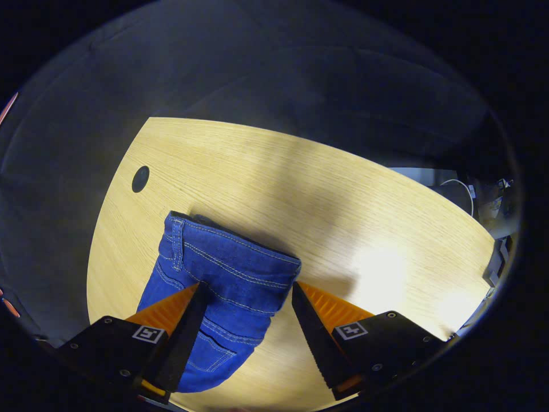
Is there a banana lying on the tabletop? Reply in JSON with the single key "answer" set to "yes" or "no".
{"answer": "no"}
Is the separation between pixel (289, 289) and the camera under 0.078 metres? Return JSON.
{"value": false}
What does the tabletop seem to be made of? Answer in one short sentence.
It seems to be made of light-coloured wood or a wood-look laminate.
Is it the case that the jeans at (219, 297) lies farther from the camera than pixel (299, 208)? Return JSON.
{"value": false}
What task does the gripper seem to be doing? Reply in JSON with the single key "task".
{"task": "handling or folding a pair of jeans on a table"}
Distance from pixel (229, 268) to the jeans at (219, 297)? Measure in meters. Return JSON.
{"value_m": 0.034}
